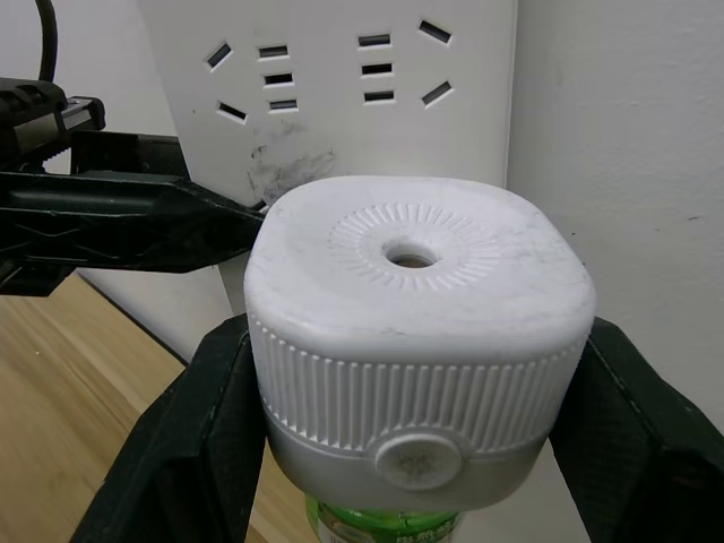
Along the viewing direction, how far away is the green bottle at column 386, row 527? Use centimeters. Roughly is fine. Leave out the unit.
=> 9
Along the viewing direction, how far away is the heater at column 417, row 338? Use centimeters. Roughly is fine. Leave out the unit.
=> 6
Tell me: the spot at column 592, row 348 or the spot at column 201, row 158, which is nearer the camera?
=> spot at column 592, row 348
I need to know if the spot at column 278, row 359 is closer than 3 centimetres to the camera. Answer yes or no.
=> no
